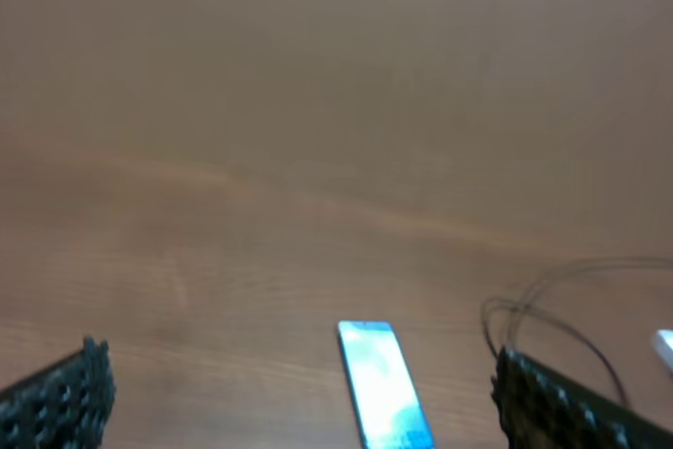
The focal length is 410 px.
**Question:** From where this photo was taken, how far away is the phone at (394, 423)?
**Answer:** 41.3 cm

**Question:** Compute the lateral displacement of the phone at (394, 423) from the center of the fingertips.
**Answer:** right: 8.9 cm

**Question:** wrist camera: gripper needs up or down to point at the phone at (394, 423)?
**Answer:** down

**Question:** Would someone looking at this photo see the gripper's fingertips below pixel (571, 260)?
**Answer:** yes

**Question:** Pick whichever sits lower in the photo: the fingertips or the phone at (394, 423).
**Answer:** the phone at (394, 423)

